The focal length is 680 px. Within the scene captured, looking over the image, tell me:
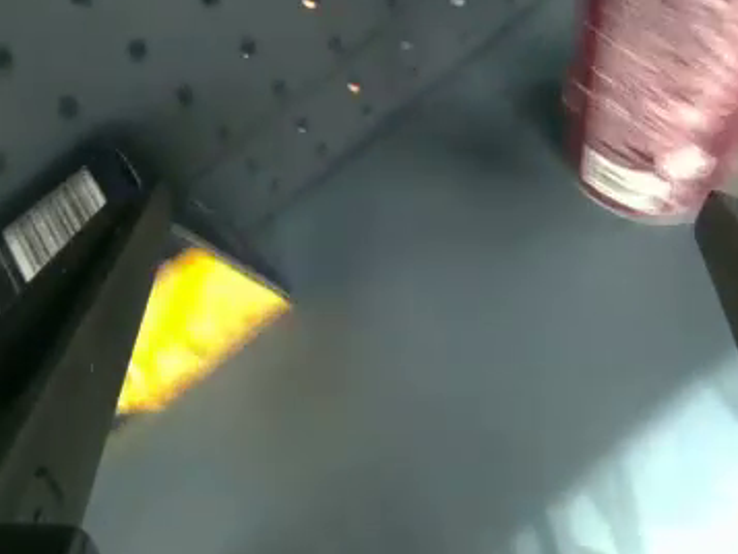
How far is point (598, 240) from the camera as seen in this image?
0.27 metres

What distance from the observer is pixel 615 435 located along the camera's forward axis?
0.24 m

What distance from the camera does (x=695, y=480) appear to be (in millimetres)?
235

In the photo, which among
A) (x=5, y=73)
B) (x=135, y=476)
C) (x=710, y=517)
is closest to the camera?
(x=5, y=73)

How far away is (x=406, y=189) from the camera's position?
11.46 inches

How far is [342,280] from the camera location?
28.7cm

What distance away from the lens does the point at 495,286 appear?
0.27m

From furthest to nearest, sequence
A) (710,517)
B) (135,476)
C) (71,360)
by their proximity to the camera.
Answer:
1. (135,476)
2. (710,517)
3. (71,360)

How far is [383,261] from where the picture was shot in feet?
0.93

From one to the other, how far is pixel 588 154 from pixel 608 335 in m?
0.07

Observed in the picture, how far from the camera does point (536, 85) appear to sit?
28.7cm

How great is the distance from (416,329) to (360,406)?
3.8 cm

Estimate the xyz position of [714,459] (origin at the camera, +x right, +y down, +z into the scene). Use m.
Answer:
(0.121, 0.064, 0.236)

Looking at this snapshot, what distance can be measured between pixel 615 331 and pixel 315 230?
0.428ft

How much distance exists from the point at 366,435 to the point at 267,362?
2.06 inches

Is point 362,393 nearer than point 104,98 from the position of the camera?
No

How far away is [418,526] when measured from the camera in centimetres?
25.4

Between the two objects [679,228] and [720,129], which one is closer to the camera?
[720,129]

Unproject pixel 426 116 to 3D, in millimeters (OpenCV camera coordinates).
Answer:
(26, -71, 297)

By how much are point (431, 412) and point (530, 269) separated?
6.8 centimetres

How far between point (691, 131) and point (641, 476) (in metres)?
0.12

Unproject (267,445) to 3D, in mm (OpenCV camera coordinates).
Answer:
(-41, 68, 277)
